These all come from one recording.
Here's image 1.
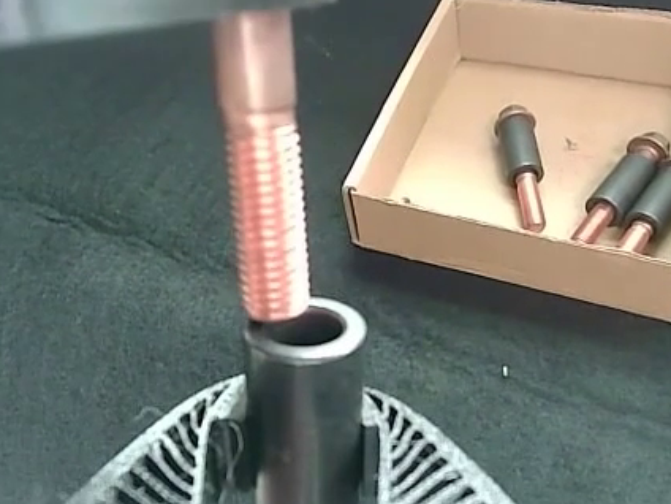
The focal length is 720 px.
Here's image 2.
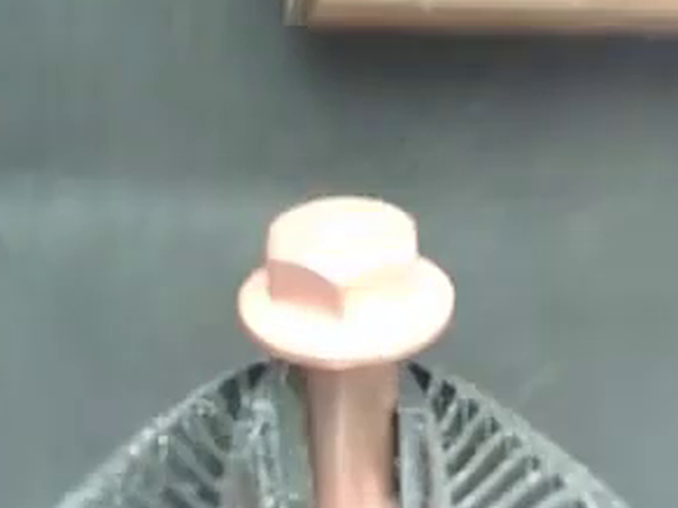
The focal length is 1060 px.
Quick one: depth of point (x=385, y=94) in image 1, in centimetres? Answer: It's about 41.3 cm away.
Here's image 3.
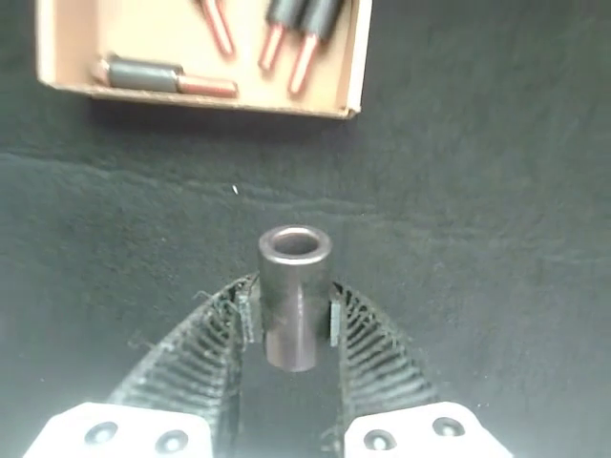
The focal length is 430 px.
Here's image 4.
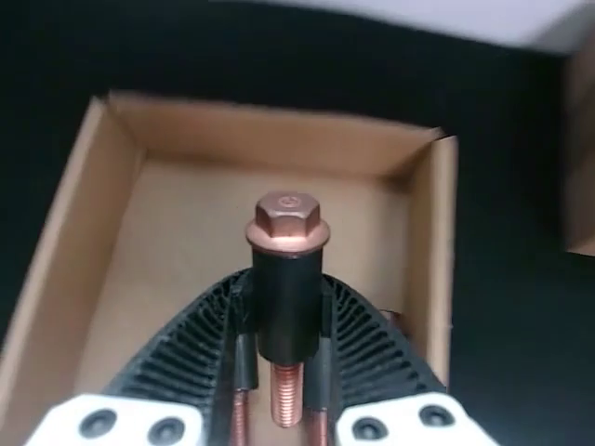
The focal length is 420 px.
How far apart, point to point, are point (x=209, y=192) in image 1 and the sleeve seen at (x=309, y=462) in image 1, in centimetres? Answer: Just about 28.2 cm.
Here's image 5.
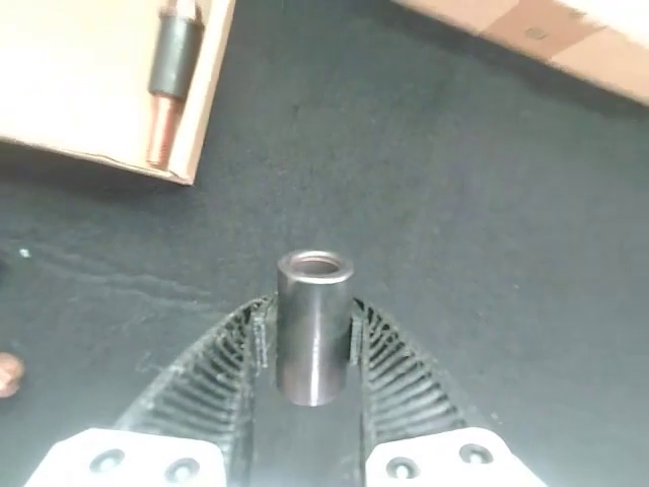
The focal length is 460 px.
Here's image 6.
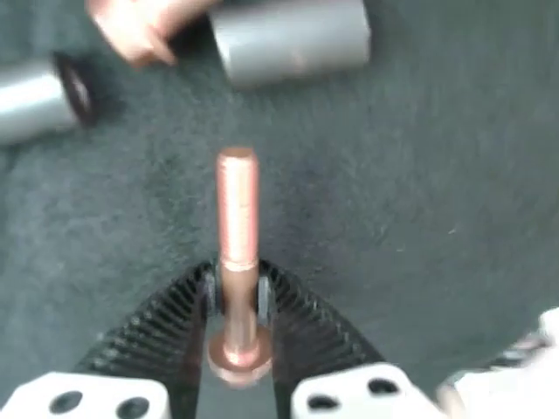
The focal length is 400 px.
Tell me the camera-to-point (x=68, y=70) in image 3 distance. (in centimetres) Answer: That's 20.7 cm.
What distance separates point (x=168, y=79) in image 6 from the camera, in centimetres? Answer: Depth: 10.1 cm.
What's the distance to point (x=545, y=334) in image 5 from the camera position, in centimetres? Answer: Close to 26.7 cm.
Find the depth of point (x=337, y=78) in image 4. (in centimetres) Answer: Its depth is about 22.3 cm.
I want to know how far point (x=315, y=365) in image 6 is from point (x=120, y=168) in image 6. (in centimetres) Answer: Roughly 7.2 cm.
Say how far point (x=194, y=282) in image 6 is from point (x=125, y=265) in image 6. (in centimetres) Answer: Roughly 3.0 cm.
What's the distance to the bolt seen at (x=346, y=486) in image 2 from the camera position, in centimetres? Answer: The camera is 12.0 cm from the bolt seen at (x=346, y=486) in image 2.
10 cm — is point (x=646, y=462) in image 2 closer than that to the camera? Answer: nope
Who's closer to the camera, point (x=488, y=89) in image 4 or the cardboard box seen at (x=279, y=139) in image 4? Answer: The cardboard box seen at (x=279, y=139) in image 4 is closer.
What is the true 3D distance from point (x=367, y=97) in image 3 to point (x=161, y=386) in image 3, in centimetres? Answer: Best guess: 20.9 cm.
